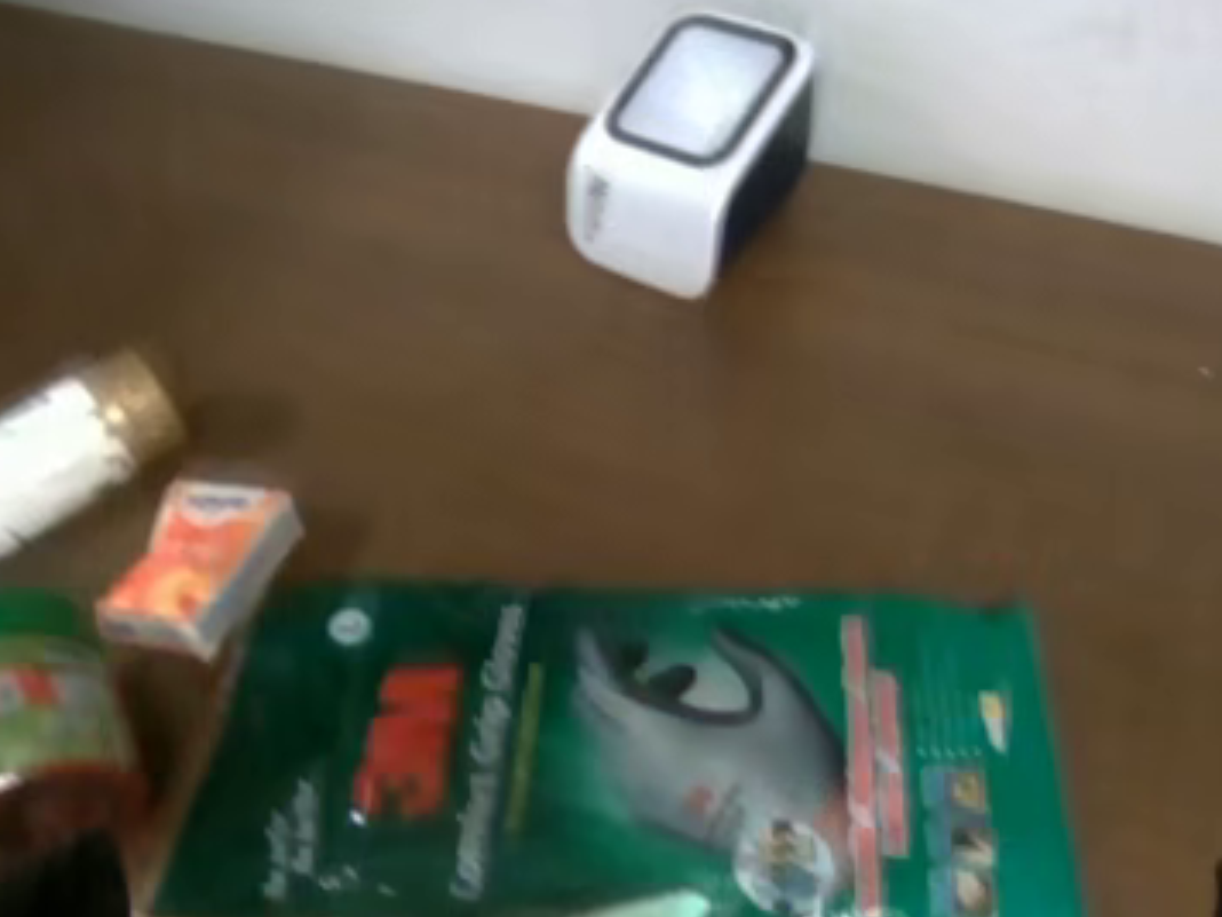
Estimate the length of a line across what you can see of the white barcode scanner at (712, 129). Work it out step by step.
Physical size ~ 14.4 cm
Edge pixels: (603, 266), (787, 36)
Size in the image = sqrt((787 - 603)**2 + (266 - 36)**2) = 295 px
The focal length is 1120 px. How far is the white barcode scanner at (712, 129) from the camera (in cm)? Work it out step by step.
Depth = focal length * physical size / size in the image = 1120 * 14.4 / 295 = 54.7 cm
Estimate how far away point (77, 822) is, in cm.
36.8
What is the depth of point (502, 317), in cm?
56.4
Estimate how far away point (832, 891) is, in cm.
34.7
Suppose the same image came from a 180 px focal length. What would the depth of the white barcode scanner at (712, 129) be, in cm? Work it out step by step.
Depth = focal length * physical size / size in the image = 180 * 14.4 / 295 = 8.8 cm
